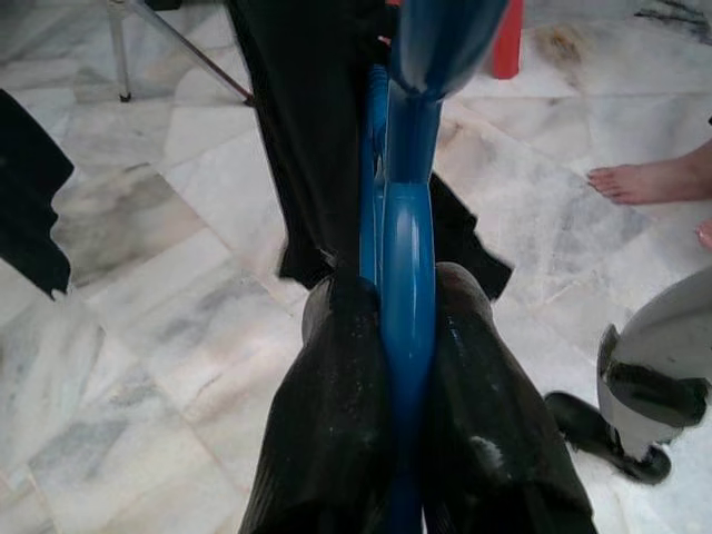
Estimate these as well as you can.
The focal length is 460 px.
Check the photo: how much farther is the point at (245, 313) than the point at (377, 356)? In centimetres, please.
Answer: roughly 85.6 cm
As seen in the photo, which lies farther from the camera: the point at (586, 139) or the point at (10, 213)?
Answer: the point at (586, 139)
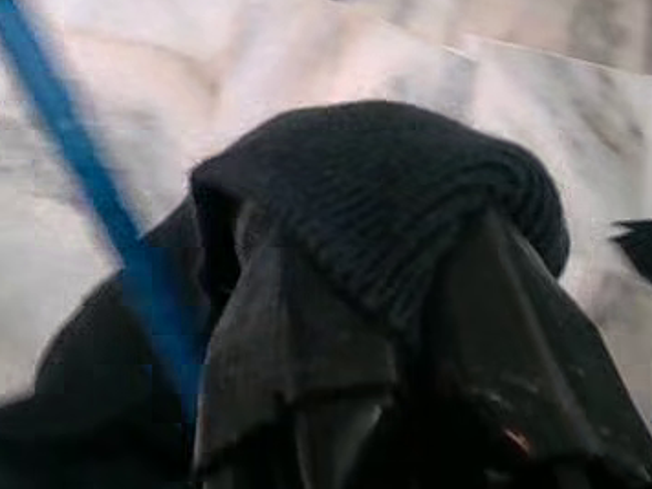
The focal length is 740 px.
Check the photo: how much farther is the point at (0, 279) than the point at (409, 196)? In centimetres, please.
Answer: roughly 71.8 cm
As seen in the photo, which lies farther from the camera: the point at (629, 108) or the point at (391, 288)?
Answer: the point at (629, 108)
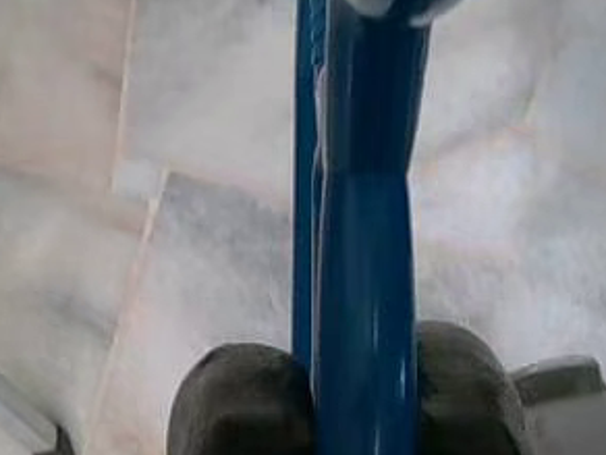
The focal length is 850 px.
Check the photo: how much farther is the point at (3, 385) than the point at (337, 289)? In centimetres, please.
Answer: roughly 49.7 cm
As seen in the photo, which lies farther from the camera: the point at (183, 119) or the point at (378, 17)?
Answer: the point at (183, 119)
